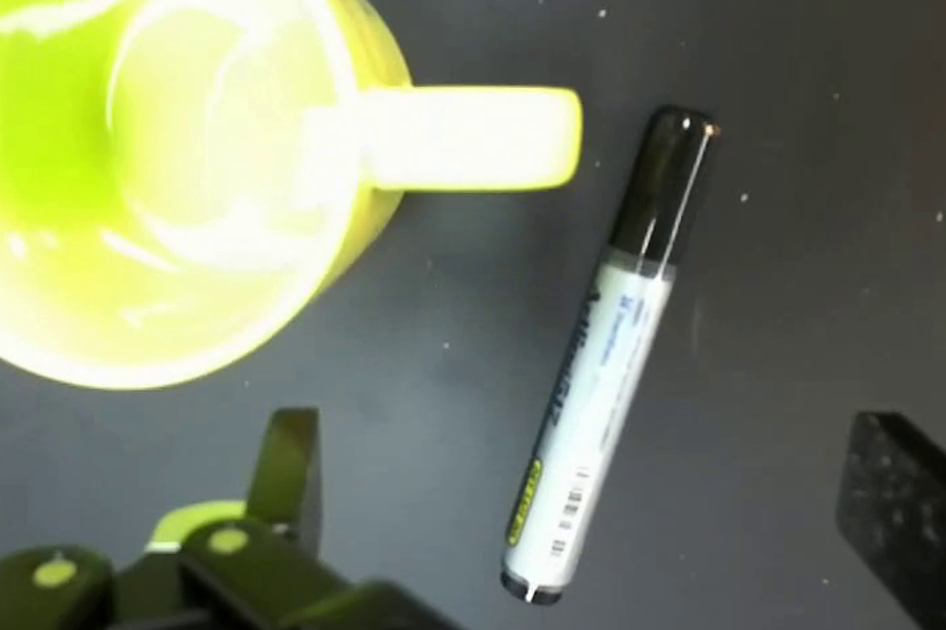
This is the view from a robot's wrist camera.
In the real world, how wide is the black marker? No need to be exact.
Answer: about 18 mm
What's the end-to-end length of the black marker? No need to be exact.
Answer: about 128 mm
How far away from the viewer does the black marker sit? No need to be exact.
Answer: about 235 mm
